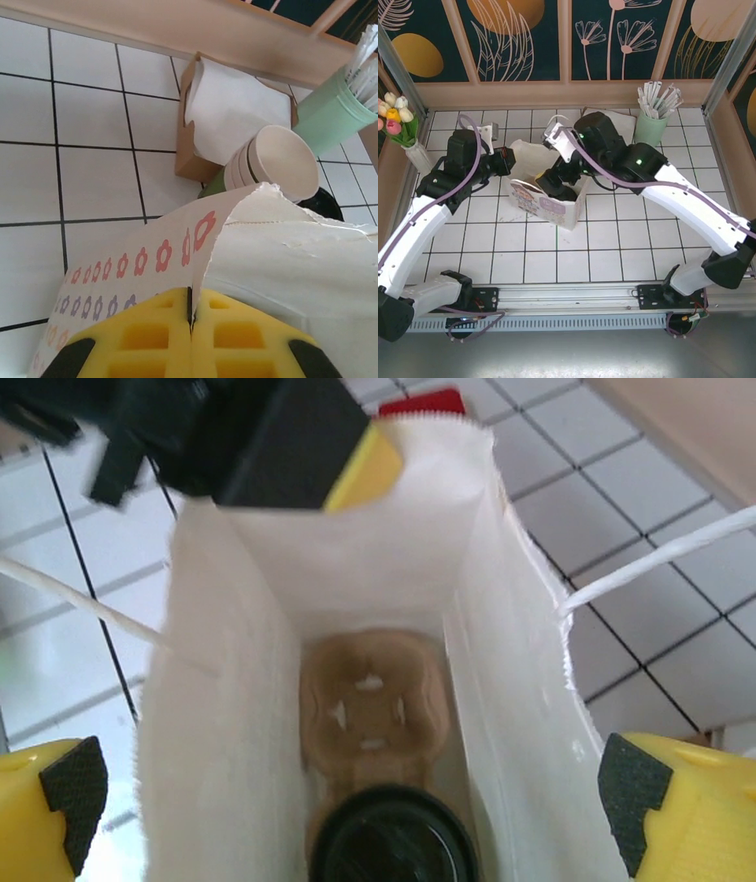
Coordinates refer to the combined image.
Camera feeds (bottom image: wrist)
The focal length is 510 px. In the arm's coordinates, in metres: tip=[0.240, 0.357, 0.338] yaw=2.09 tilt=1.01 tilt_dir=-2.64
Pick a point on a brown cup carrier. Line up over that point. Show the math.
Brown cup carrier: at (374, 706)
Spot straight below the gripper: (341, 858)
Error right in the image ≈ 0.026 m
Error up in the image ≈ 0.094 m
Image right, in the arm's axes = (cos(yaw), sin(yaw)) = (cos(2.09), sin(2.09)) = (-0.496, 0.868)
Image up, in the arm's axes = (-sin(yaw), cos(yaw)) = (-0.868, -0.496)
Move = error right · image right + error up · image up = 0.026 · (-0.496, 0.868) + 0.094 · (-0.868, -0.496) = (-0.094, -0.024) m
New position = tip + move = (0.240, 0.357) + (-0.094, -0.024) = (0.146, 0.333) m
Distance to move = √((-0.094)² + (-0.024)²) = 0.097 m
Lined up before the move (within 0.02 m)? 0.097 ≥ 0.02, so no
